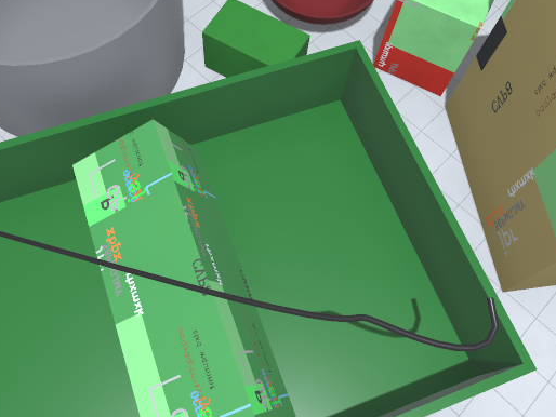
closest to lens, the surface at (553, 171) or the box at (444, 7): The surface at (553, 171).
depth of the block at (249, 40): 46 cm.
camera proximity the surface at (48, 9) vs the surface at (29, 108): The surface at (29, 108).
the surface at (366, 66) distance from lens: 43 cm.
the box at (444, 7) → the block at (249, 40) length: 15 cm.
measured depth of the surface at (106, 183): 38 cm.
the surface at (18, 153) camera depth: 39 cm.
